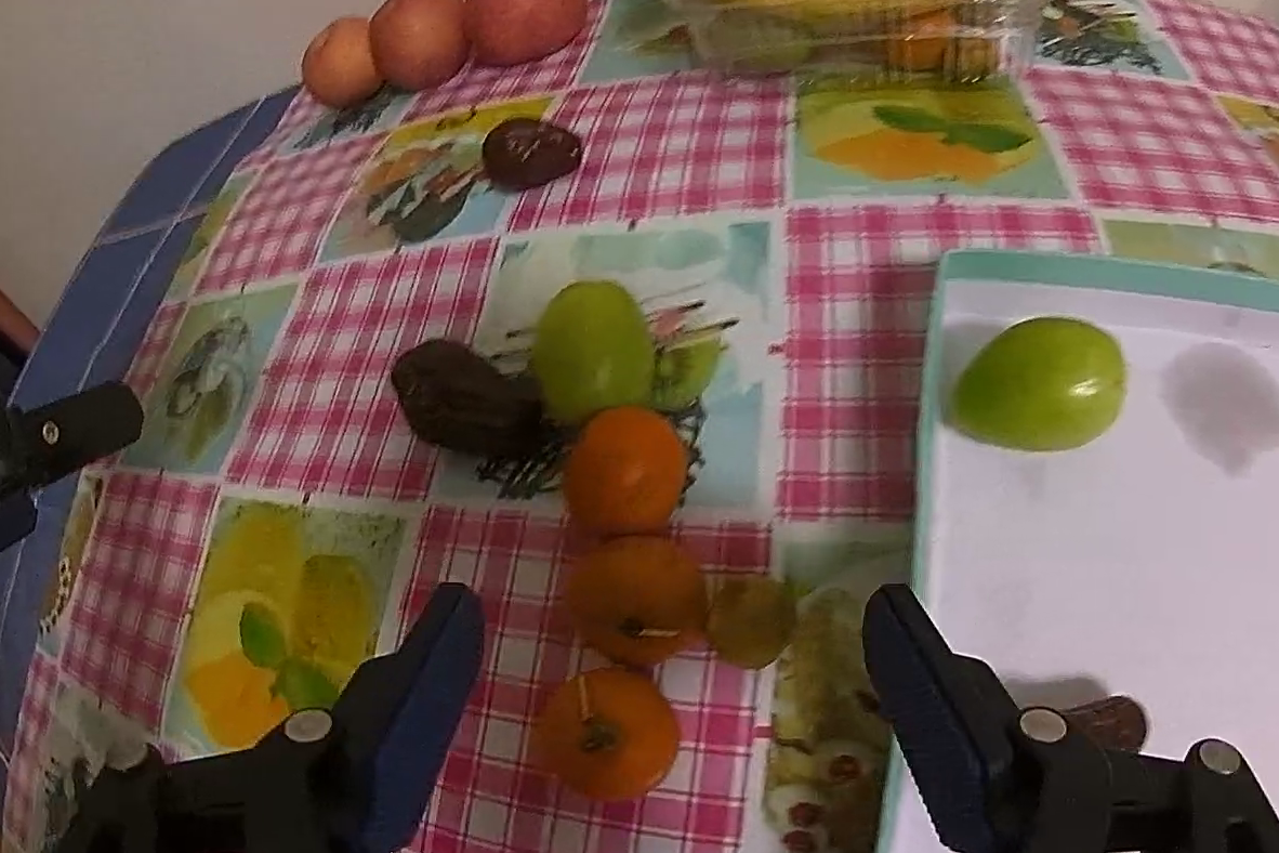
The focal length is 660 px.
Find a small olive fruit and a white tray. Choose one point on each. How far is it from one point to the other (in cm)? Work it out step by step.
Small olive fruit: at (750, 621), depth ~ 15.8 cm
White tray: at (931, 435), depth ~ 16.5 cm
Offset across the image ~ 6.7 cm
Depth offset = 16.5 - 15.8 = 0.7 cm
Total distance = sqrt(offset across the image**2 + depth offset**2) = sqrt(6.7**2 + 0.7**2) = 6.7 cm
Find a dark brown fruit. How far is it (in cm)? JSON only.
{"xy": [465, 396], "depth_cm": 21.1}
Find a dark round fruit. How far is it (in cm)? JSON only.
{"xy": [530, 149], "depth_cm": 26.3}
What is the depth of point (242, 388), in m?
0.282
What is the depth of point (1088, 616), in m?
0.150
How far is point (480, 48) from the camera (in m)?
0.353
